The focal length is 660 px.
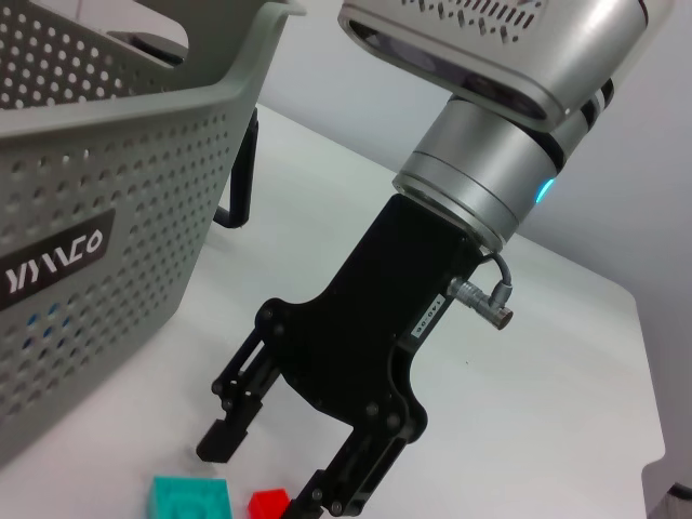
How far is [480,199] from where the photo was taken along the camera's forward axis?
0.814 ft

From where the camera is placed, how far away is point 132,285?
11.35 inches

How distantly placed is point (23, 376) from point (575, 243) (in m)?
0.77

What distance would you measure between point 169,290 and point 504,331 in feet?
1.06

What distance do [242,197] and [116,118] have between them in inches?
10.94

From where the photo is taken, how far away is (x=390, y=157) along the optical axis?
2.982ft

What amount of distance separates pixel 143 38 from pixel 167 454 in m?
0.29

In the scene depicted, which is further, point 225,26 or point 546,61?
point 225,26

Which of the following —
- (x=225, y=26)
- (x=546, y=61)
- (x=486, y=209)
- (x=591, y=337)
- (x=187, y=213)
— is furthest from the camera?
(x=591, y=337)

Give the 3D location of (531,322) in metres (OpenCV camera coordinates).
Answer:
(0.177, 0.054, 0.610)

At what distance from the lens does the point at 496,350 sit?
1.731 feet

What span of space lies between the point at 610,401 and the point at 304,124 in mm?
569

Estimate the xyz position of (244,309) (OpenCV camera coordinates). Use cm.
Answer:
(-6.2, 3.0, 43.3)

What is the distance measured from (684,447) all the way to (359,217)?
596 mm

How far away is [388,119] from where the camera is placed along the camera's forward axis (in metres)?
0.89

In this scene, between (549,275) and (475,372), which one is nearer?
(475,372)

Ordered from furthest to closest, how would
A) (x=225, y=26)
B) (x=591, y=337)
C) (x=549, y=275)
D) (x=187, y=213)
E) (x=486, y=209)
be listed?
(x=549, y=275)
(x=591, y=337)
(x=225, y=26)
(x=187, y=213)
(x=486, y=209)

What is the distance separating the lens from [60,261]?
0.723ft

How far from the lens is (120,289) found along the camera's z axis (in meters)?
0.28

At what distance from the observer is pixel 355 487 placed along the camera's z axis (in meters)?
0.24

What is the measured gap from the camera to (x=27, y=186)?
18.6 centimetres

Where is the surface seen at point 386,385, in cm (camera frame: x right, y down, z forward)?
(1.8, 4.5, 24.7)

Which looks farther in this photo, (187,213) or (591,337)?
(591,337)
